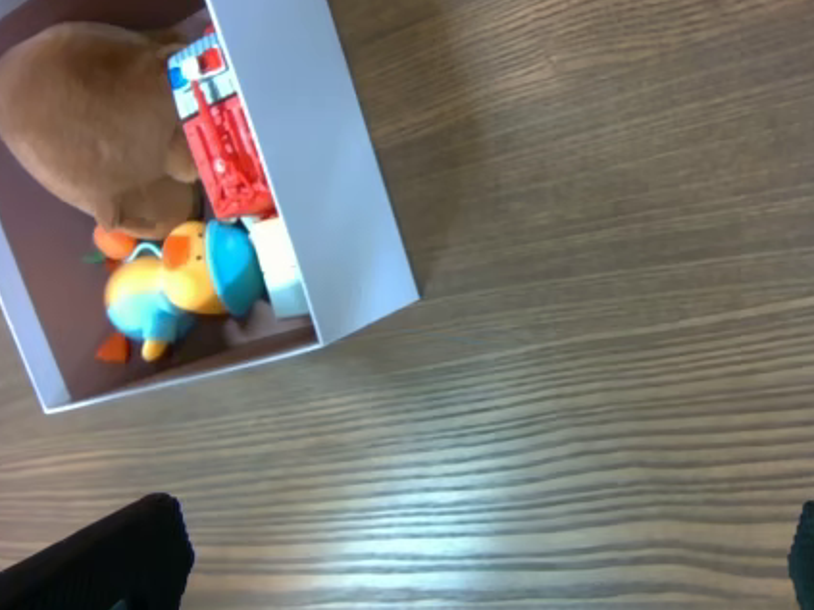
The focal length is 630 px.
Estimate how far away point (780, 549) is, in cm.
30.0
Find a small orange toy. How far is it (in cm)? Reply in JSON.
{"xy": [116, 243], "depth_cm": 34.2}
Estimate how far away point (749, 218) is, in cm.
27.4
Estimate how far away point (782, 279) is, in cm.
27.5
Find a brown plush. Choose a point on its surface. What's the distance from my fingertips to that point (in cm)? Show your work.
Where the fingertips would meet: at (487, 529), depth ≈ 9.5 cm
Brown plush: at (81, 99), depth ≈ 28.1 cm
Ahead = object depth - fingertip depth = 28.1 - 9.5 = 18.6 cm
Right of the fingertips ≈ -18.5 cm
Down from the fingertips ≈ -12.6 cm
Distance = √(ahead² + right² + down²) = √(18.6² + (-18.5)² + (-12.6)²) = 29.1 cm
